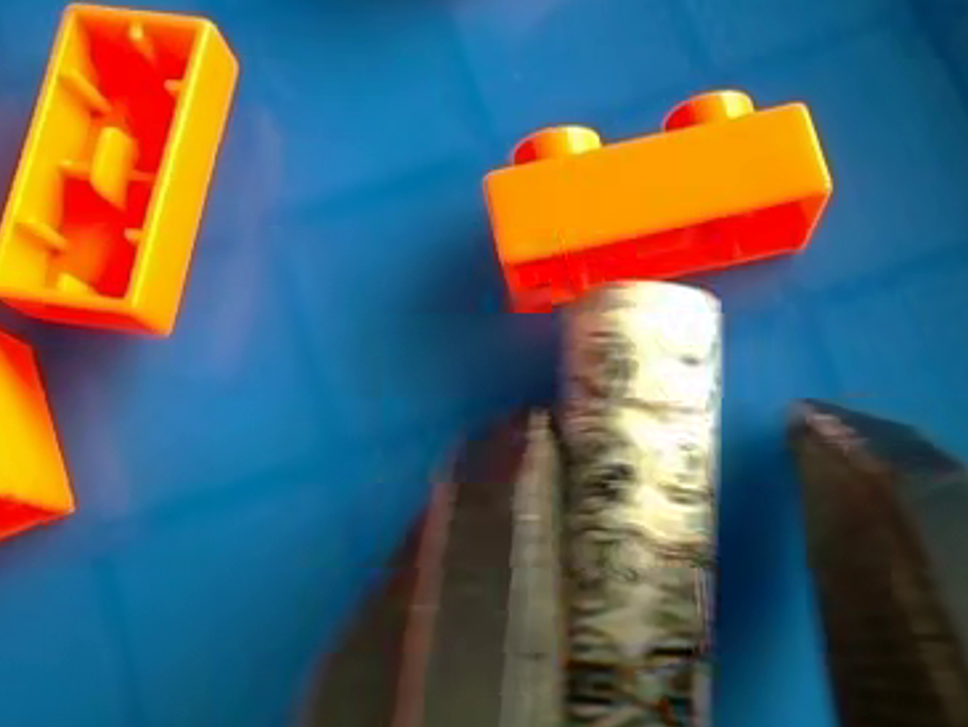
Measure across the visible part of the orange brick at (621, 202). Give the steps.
Physical size ≈ 3.1 cm
Opposite edges: (491, 233), (824, 155)
Apparent size = √((824 − 491)² + (233 − 155)²) = 342 px
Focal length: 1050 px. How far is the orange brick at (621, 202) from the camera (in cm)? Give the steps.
Depth = focal length × physical size / apparent size = 1050 × 3.1 / 342 = 9.5 cm
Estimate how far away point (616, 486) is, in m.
0.090
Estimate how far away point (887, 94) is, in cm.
10.9
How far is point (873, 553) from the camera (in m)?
0.075
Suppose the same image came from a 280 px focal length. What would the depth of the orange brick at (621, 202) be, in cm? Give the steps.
Depth = focal length × physical size / apparent size = 280 × 3.1 / 342 = 2.5 cm
